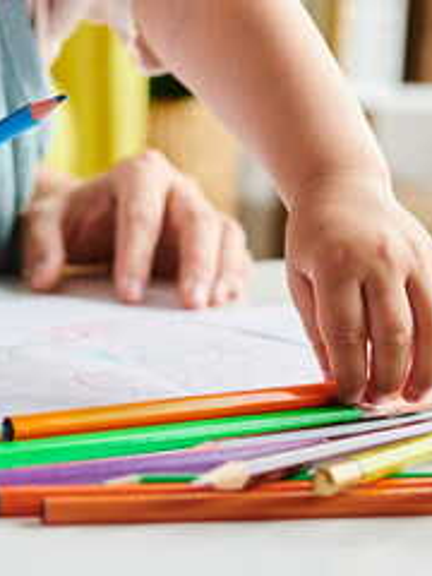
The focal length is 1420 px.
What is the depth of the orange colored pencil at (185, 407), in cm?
54.4
